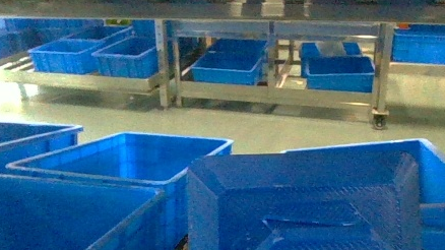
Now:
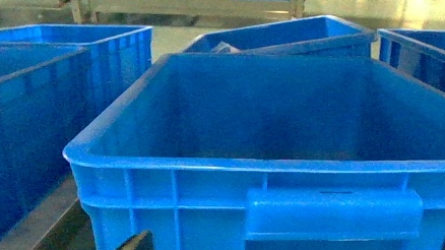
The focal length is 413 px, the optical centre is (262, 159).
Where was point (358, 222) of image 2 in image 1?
out of view
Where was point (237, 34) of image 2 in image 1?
[320, 153]
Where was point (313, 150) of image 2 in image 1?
out of view
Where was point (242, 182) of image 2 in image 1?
out of view
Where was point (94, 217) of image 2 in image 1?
out of view
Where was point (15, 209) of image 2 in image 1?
out of view
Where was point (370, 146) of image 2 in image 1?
out of view
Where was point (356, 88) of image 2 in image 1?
out of view
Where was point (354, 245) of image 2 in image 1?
out of view
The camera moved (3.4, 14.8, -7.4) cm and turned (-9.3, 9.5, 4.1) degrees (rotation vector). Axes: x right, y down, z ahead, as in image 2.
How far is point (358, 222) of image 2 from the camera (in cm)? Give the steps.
Same point in image 1: out of view, so can't triangulate
Depth by eye ≈ 24.3 cm
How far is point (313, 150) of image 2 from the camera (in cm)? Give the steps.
Same point in image 1: out of view, so can't triangulate
Depth by eye ≈ 69.0 cm
